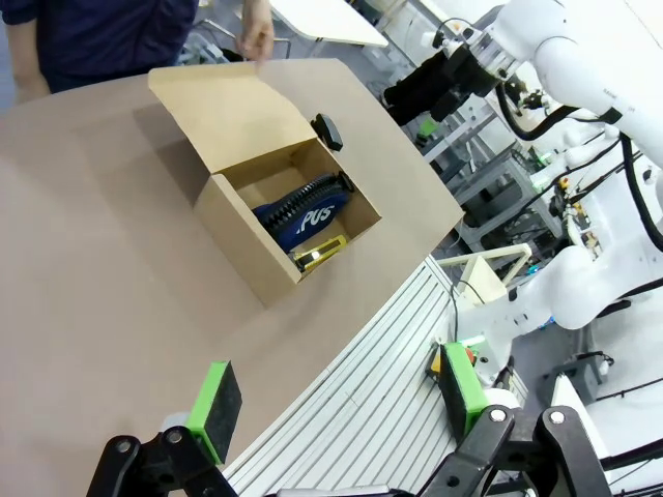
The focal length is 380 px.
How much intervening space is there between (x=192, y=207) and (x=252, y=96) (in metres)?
0.22

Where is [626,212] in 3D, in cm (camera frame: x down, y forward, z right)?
(-26.9, 190.3, 191.2)

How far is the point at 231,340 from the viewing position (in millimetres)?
470

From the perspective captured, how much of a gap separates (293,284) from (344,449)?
0.36 meters

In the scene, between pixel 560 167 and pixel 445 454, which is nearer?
pixel 445 454

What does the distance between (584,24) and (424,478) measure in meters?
3.97

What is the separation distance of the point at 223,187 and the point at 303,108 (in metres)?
0.42

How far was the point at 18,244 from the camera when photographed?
1.121 ft

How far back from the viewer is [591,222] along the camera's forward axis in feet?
7.05

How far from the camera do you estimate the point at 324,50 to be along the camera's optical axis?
279.2cm

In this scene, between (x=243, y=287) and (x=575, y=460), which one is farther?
(x=243, y=287)

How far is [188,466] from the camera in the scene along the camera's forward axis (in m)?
0.09

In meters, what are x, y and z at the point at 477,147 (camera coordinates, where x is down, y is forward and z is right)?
(-1.098, 3.575, 1.498)

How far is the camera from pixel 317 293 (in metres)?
0.59

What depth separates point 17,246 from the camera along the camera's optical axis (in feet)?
1.11

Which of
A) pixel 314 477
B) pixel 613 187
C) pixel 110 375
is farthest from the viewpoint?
pixel 613 187

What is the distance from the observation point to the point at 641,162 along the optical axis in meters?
1.96
